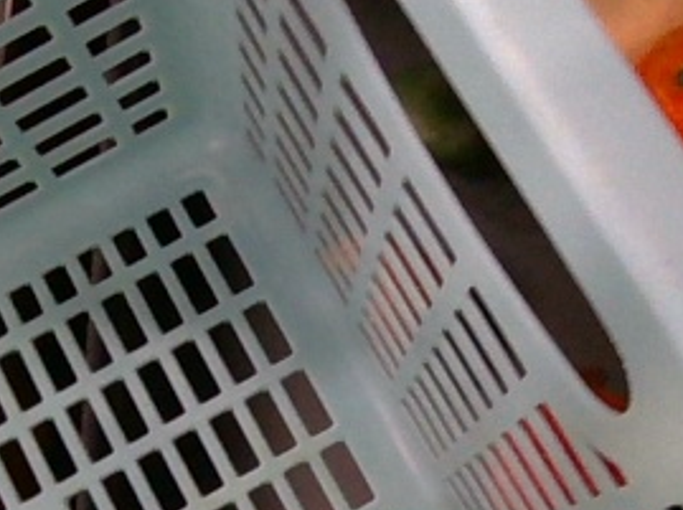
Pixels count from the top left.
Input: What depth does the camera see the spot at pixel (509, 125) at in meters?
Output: 0.16 meters
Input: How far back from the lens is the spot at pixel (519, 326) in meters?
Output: 0.21 meters
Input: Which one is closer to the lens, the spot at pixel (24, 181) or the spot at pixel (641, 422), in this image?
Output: the spot at pixel (641, 422)
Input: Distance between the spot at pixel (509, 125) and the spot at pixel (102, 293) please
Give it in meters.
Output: 0.21 meters
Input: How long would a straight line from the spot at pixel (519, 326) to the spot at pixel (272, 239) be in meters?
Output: 0.15 meters
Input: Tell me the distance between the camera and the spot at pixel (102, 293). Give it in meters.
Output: 0.34 meters
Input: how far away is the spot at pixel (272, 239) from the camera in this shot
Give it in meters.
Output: 0.35 meters
